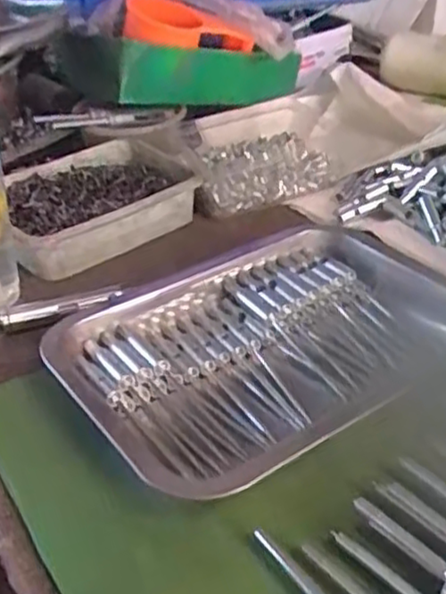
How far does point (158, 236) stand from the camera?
24.82 inches

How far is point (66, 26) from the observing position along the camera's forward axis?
0.748 m

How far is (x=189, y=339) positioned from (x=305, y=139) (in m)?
0.330

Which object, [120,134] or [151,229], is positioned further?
[120,134]

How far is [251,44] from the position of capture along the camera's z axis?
751mm

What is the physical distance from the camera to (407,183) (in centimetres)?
64.0

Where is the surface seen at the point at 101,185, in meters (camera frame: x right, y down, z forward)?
(-0.111, -0.101, 0.660)

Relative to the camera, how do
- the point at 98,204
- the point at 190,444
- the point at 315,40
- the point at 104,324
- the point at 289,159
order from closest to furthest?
the point at 190,444 < the point at 104,324 < the point at 98,204 < the point at 289,159 < the point at 315,40

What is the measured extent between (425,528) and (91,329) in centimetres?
25.3

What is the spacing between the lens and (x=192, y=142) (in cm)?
71.8

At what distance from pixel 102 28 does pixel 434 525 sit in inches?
24.73

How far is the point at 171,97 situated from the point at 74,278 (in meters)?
0.268

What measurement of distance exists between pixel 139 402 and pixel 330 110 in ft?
1.492

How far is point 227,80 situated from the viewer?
0.762 meters

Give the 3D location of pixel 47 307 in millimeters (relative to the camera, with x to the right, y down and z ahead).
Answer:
(-127, 8, 515)

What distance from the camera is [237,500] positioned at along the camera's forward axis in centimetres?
37.2

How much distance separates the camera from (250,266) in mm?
540

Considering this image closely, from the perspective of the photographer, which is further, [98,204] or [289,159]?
[289,159]

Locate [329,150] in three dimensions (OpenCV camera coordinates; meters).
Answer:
(0.107, -0.146, 0.710)

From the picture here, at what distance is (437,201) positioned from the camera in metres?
0.609

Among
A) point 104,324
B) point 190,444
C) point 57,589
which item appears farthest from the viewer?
point 104,324

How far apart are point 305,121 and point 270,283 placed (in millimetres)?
306
